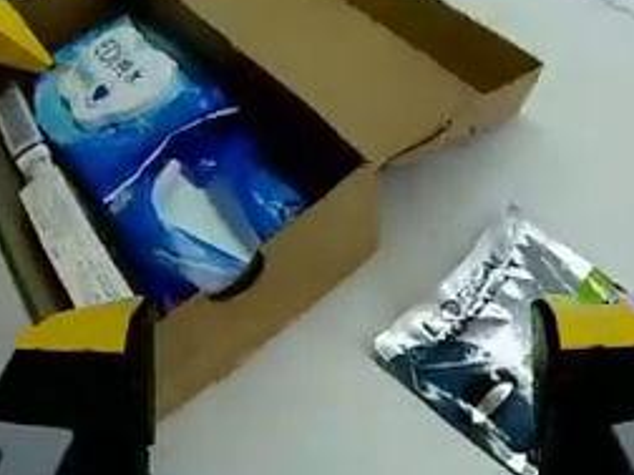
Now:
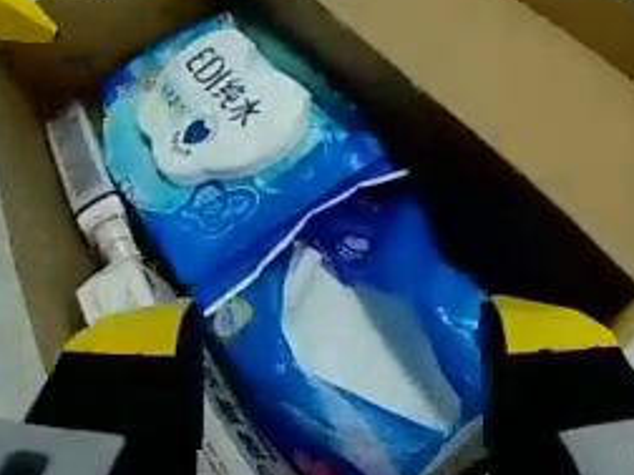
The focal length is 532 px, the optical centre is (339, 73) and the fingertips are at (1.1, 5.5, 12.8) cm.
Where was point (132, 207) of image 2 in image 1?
[54, 145]
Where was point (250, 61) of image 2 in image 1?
[138, 46]
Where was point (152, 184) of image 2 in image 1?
[69, 130]
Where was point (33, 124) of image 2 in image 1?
out of view
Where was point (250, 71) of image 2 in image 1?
[137, 52]
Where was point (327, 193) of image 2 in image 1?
[185, 121]
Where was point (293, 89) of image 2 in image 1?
[166, 61]
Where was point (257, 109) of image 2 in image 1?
[141, 75]
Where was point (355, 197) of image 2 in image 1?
[205, 127]
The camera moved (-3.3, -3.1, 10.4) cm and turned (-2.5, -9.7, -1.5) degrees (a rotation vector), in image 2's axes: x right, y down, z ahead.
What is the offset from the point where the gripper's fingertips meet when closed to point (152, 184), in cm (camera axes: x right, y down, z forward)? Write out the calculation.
Match in image 1: (69, 130)
Lens distortion: noticeable, but triangulation still works here
Corrected for the turn = (69, 130) rotated by (2.5, 9.7, 1.5) degrees = (174, 98)
Shift in y = 98 - 184 = -86 px
Pixels from centre = 98 - 73 = 25 px
Depth = (focal length · move down - pixels from centre · move ahead) / shift = (532 · (-3.1) - 25 · 10.4) / (-86) = (-1649.2 - 260) / (-86) = -1909.2 / (-86) = 22.2 cm
Right of the camera ≈ -8.3 cm
Down from the camera ≈ 4.9 cm
From the fingertips = (right, down, depth) - fingertips = (-8.3, 4.9, 22.2) - (1.1, 5.5, 12.8) = (-9.4, -0.6, 9.4) cm
If I closed now, would that point be between the fingertips? no
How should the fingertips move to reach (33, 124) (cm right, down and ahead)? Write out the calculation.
Match in image 1: out of view, so can't triangulate
Depth ≈ 26.1 cm
Right of the camera ≈ -17.1 cm
Down from the camera ≈ 2.8 cm
From the fingertips = (right, down, depth) - fingertips = (-17.1, 2.8, 26.1) - (1.1, 5.5, 12.8) = (-18.2, -2.7, 13.3) cm
If I closed now, would that point be between the fingertips? no
